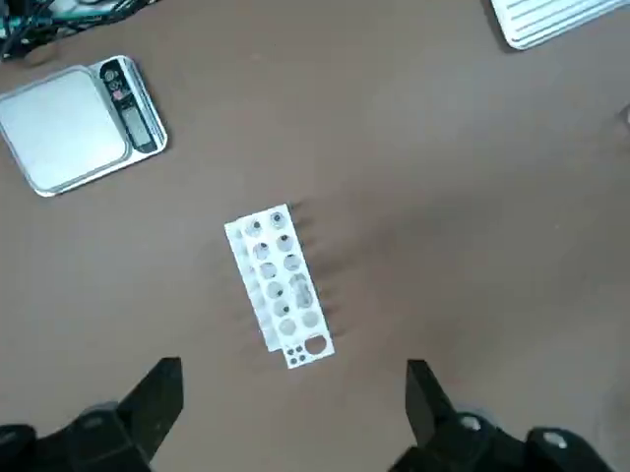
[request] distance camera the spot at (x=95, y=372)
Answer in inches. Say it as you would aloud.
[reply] Twenty-four inches
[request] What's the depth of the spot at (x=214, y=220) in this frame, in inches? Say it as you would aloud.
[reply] Twenty-four inches
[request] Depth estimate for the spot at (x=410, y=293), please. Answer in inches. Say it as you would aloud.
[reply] Twenty-six inches
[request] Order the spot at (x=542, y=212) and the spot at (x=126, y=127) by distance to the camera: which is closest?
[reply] The spot at (x=126, y=127)
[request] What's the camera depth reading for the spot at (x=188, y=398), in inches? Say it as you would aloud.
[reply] Twenty-four inches
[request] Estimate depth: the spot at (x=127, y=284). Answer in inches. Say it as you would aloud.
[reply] Twenty-three inches
